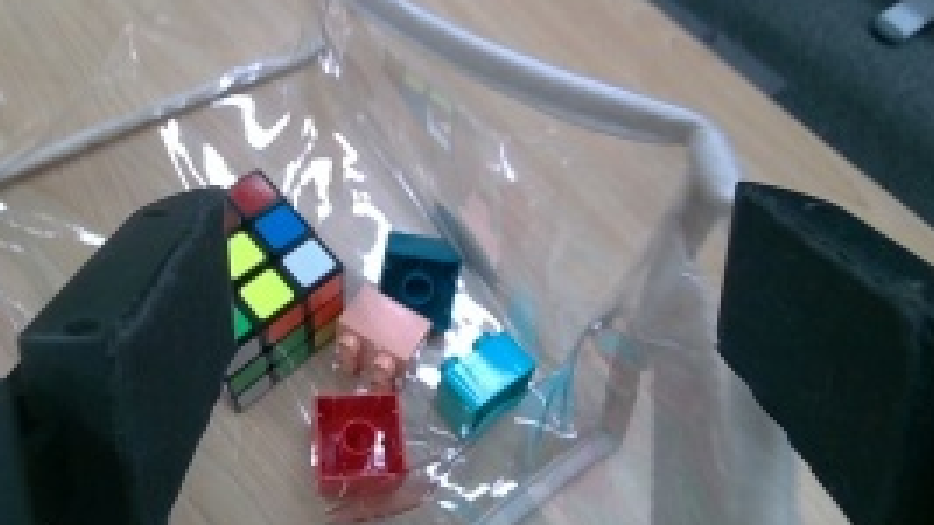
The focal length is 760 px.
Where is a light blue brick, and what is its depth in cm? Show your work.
Position in the image: (484, 379)
Opposite edges: (442, 413), (520, 348)
Size in the image = sqrt((520 - 442)**2 + (413 - 348)**2) = 102 px
Actual size ~ 3.9 cm
Depth = focal length * actual size / size in the image = 760 * 3.9 / 102 = 29.1 cm
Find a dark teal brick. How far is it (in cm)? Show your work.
Position in the image: (425, 274)
Opposite edges: (384, 276), (456, 290)
Size in the image = sqrt((456 - 384)**2 + (290 - 276)**2) = 73 px
Actual size ~ 3.0 cm
Depth = focal length * actual size / size in the image = 760 * 3.0 / 73 = 31.2 cm
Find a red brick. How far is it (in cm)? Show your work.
Position in the image: (362, 442)
Opposite edges: (360, 393), (360, 495)
Size in the image = 495 - 393 = 102 px
Actual size ~ 3.6 cm
Depth = focal length * actual size / size in the image = 760 * 3.6 / 102 = 26.8 cm
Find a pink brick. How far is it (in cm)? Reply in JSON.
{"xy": [383, 330], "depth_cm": 29.0}
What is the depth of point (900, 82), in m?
1.45
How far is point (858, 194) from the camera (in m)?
0.40
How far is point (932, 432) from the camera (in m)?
0.07
